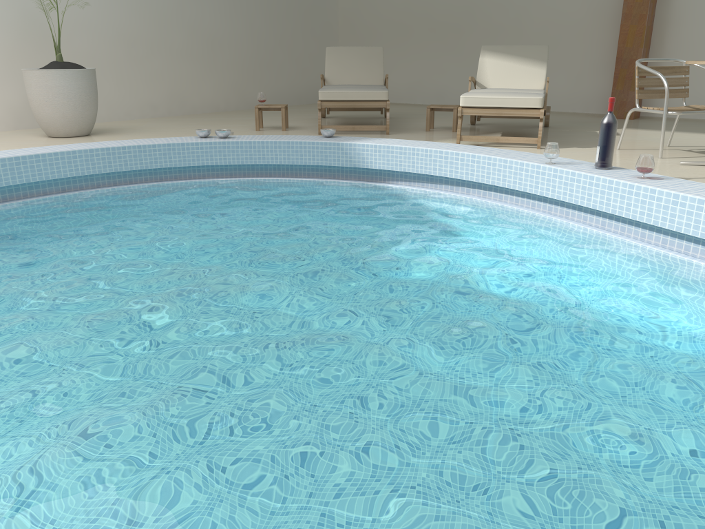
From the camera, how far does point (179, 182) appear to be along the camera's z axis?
5181 millimetres

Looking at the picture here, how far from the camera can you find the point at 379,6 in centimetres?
972

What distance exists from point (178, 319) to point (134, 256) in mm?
945

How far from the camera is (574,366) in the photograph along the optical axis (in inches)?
83.4

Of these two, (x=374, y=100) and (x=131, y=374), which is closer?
(x=131, y=374)

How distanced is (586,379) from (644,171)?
196 cm

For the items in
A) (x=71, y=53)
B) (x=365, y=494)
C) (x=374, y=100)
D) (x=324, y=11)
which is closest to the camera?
(x=365, y=494)

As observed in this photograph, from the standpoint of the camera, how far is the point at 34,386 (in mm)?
1999

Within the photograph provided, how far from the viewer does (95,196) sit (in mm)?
4680

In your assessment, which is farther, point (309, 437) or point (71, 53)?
point (71, 53)

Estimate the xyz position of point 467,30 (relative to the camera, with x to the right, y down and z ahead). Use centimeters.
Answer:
(167, -341, 891)

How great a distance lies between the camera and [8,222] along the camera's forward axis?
3.97 metres

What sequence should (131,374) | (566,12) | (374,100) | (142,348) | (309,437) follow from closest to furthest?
(309,437) → (131,374) → (142,348) → (374,100) → (566,12)

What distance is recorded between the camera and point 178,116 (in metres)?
8.06

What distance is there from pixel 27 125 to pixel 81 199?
2.83m

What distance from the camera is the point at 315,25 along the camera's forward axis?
9.88 metres

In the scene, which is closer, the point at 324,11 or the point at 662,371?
the point at 662,371

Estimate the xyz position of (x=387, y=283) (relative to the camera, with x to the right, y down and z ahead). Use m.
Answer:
(0.16, 0.09, 2.89)

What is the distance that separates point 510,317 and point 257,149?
3316mm

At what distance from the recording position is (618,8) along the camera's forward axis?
25.0ft

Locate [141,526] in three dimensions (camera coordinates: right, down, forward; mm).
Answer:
(-484, 601, 1401)

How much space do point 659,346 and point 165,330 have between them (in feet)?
6.16

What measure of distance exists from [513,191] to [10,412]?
3.50 metres
